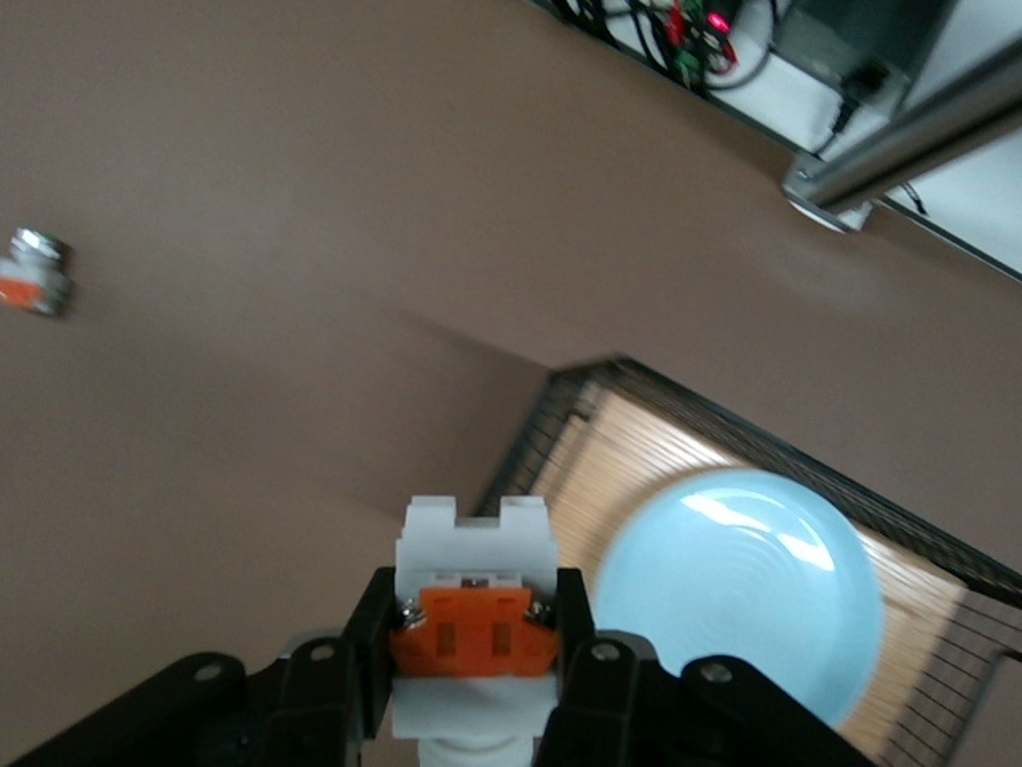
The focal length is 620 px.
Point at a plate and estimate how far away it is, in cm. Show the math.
Position in the image: (740, 566)
Edges: (617, 538), (880, 625)
Apparent span = √((880 − 617)² + (625 − 538)²) = 277 px
Actual span ≈ 17.9 cm
Depth = focal length × actual span / apparent span = 620 × 17.9 / 277 = 40.1 cm
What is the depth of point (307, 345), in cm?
54.2
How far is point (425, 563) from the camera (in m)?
0.14
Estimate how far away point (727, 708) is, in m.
0.10
